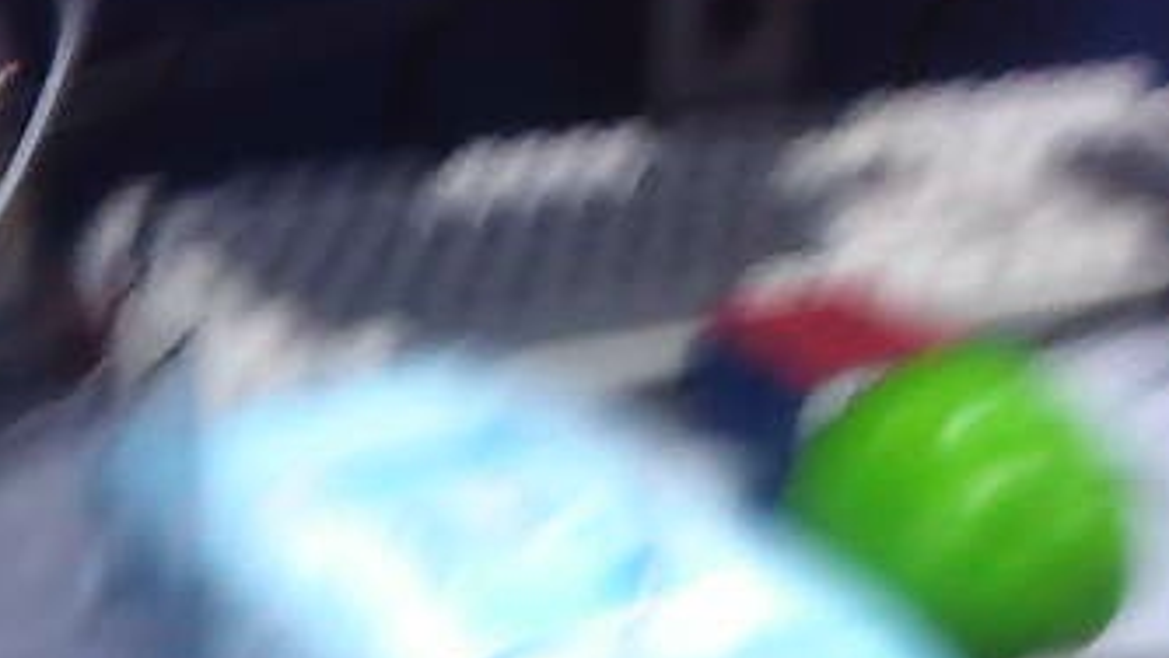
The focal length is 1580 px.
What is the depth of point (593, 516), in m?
0.377
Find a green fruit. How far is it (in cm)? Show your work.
Location: (957, 481)
Opposite edges: (892, 587), (1082, 427)
Span in pixels = √((1082 − 892)² + (587 − 427)²) = 248 px
Actual span ≈ 5.4 cm
Depth = focal length × actual span ÷ span in pixels = 1580 × 5.4 ÷ 248 = 34.4 cm
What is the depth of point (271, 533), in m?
0.372
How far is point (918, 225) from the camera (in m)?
0.553
